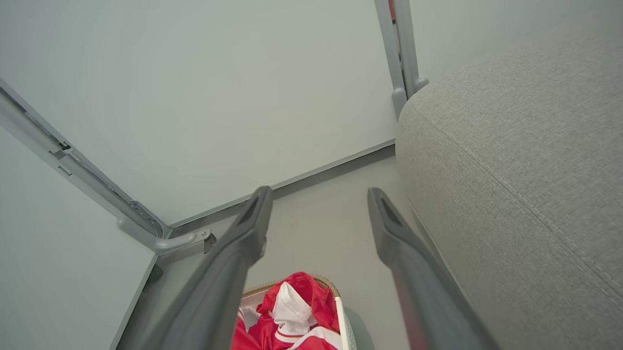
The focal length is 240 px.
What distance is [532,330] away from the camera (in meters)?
0.20

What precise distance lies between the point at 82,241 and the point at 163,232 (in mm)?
301

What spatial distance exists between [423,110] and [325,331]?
0.40 metres

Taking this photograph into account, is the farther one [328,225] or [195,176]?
[195,176]

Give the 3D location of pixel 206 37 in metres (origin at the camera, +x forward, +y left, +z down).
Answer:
(0.580, 0.259, -0.337)

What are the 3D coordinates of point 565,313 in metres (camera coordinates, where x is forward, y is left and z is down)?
(0.172, -0.196, 0.108)

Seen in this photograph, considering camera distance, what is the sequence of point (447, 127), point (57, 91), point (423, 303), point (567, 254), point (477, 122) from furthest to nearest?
point (57, 91), point (447, 127), point (477, 122), point (567, 254), point (423, 303)

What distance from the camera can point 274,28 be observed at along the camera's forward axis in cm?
58.3

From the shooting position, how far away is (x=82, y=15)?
1.704ft

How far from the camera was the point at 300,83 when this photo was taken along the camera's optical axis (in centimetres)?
66.2

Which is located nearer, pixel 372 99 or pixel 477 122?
pixel 477 122

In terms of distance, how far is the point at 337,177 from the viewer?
0.87 metres

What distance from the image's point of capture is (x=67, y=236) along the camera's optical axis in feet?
1.93

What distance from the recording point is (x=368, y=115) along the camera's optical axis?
0.73 metres

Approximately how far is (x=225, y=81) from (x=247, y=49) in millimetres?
105

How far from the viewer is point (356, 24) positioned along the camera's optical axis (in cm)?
59.1

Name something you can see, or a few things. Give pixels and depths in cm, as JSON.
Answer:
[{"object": "clothing", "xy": [291, 311], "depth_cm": 40.7}]
